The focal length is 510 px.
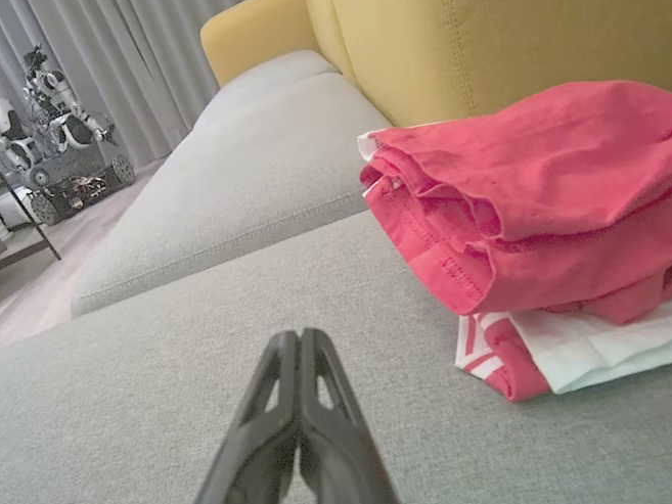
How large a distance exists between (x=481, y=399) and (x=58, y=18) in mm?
4098

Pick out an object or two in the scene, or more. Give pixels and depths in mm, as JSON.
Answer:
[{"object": "garment", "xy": [620, 203], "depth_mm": 200}]

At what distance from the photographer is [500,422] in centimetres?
20.5

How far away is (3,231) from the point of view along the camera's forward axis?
10.689 feet

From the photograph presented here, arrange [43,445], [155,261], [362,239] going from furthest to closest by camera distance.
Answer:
[155,261] > [362,239] > [43,445]

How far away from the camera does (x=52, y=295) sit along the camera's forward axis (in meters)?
1.860

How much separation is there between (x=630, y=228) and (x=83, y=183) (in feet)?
11.480

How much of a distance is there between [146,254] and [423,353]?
1.769ft

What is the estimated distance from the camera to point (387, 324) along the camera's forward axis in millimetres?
282

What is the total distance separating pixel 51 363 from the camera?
40.5cm

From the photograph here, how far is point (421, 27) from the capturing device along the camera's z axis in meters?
0.590

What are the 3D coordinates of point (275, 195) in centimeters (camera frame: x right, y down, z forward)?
(-8.2, -7.5, 68.9)

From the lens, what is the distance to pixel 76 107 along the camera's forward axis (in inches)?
126.68

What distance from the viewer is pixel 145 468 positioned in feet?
0.812

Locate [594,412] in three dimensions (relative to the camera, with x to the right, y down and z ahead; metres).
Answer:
(0.100, 0.062, 0.197)

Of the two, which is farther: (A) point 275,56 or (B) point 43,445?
(A) point 275,56

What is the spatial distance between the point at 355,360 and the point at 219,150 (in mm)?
826

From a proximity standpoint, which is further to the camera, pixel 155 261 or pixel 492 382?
pixel 155 261
